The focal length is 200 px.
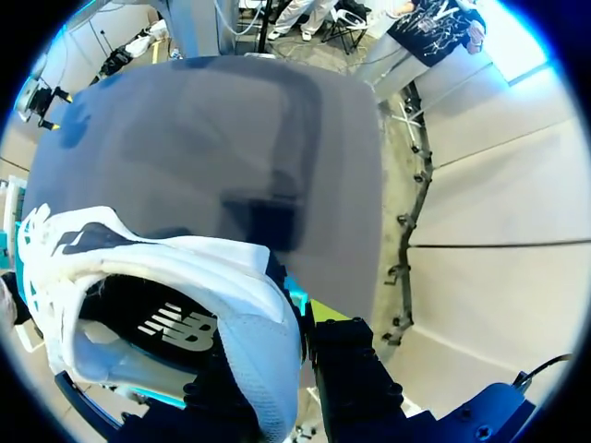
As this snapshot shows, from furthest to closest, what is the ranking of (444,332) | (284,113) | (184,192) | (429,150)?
(429,150) → (444,332) → (284,113) → (184,192)

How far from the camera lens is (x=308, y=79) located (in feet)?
1.56

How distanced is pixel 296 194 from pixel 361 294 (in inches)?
11.79

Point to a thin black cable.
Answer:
(545, 365)

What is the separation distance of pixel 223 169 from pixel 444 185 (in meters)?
1.54

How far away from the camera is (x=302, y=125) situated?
458mm

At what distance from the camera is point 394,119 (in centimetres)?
148.9

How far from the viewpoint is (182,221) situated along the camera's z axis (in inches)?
15.10

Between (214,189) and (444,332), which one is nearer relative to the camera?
(214,189)

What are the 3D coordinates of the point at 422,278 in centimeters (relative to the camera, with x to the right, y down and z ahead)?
(89.9, 36.6, 112.0)

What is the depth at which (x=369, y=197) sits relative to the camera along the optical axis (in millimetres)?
481

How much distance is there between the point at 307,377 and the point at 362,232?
419 mm

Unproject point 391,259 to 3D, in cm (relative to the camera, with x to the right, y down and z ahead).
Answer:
(74.2, 25.6, 133.6)

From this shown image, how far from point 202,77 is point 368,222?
644mm

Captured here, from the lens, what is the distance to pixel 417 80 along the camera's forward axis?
144.3 centimetres

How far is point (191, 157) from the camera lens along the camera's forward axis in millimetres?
396

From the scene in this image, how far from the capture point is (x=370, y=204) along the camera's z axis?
480 millimetres

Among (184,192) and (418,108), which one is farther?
(418,108)
